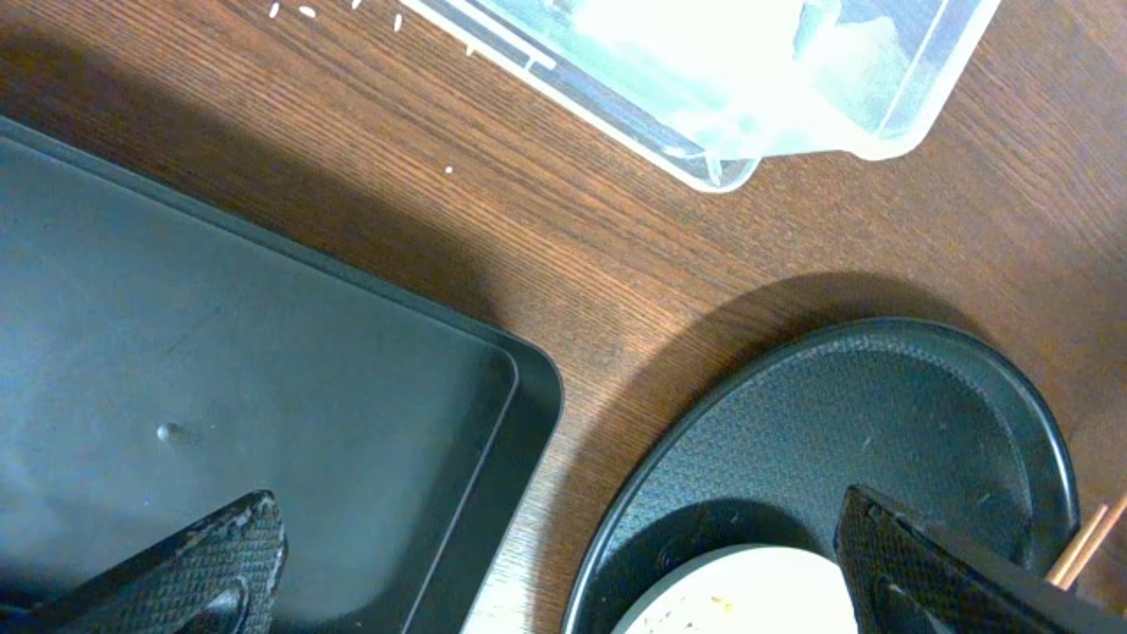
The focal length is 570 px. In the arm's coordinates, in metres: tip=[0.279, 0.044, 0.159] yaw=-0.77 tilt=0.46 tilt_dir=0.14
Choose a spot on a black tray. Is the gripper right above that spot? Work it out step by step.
Black tray: pixel (886, 405)
Where the gripper would land: (453, 355)
Error right in the picture ≈ 0.251 m
Error up in the picture ≈ -0.039 m
Picture right, in the arm's axes = (cos(yaw), sin(yaw)) = (cos(-0.77), sin(-0.77)) = (0.718, -0.696)
Picture up, in the arm's axes = (-sin(yaw), cos(yaw)) = (0.696, 0.718)
Move = error right × picture right + error up × picture up = 0.251 × (0.718, -0.696) + (-0.039) × (0.696, 0.718) = (0.153, -0.203) m
Goal = tip + move = (0.279, 0.044) + (0.153, -0.203) = (0.432, -0.159) m
Length of the move = √(0.153² + (-0.203)²) = 0.254 m
Lined up (within 0.02 m)? 0.254 ≥ 0.02, so no
